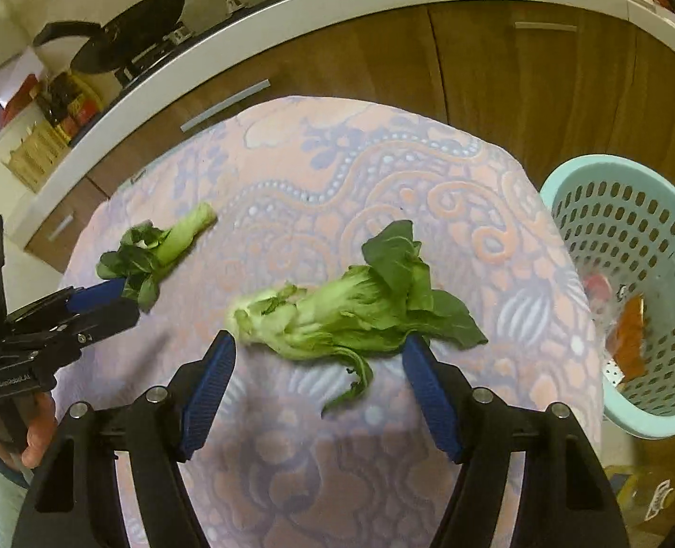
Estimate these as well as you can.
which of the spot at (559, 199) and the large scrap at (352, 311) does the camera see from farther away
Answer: The spot at (559, 199).
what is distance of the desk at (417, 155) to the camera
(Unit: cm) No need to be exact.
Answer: 17 cm.
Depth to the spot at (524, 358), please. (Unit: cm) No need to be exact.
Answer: 10 cm.
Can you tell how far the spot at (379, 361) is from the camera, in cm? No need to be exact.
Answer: 12 cm.
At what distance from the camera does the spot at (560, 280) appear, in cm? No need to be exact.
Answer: 11 cm.
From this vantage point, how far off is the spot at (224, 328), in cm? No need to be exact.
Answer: 16 cm.
